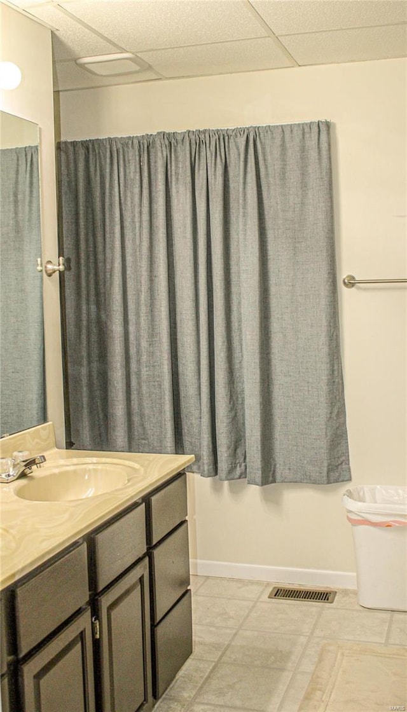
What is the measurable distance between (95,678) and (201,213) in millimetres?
2028

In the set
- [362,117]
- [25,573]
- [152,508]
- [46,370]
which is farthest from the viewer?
[362,117]

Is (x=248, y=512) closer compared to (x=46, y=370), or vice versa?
(x=46, y=370)

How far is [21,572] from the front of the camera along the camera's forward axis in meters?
1.56

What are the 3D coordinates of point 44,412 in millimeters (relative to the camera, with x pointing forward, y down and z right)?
(2662, 203, -567)

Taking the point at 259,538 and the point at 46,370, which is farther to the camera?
the point at 259,538

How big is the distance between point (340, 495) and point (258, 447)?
17.0 inches

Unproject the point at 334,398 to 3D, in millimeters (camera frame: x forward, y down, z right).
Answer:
(3234, 186, 568)

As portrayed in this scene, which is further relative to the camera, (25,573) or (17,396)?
(17,396)

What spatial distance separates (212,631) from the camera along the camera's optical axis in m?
2.94

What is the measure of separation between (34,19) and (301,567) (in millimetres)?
2502

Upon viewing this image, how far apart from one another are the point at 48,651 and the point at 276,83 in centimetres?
252

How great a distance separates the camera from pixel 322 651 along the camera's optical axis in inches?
108

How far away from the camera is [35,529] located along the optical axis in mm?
1789

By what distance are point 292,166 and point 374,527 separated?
1.56m

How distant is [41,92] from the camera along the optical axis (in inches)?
104

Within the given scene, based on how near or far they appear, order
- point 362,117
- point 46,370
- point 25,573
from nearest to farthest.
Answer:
1. point 25,573
2. point 46,370
3. point 362,117

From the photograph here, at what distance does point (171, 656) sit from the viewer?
7.97 feet

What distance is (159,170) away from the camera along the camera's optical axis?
3.35 metres

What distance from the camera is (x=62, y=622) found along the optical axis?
1.76 meters

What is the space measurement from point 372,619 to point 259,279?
1477 millimetres

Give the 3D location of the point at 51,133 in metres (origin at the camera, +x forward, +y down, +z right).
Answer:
(2.69, -0.80, -0.55)

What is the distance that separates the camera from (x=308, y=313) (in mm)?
3238
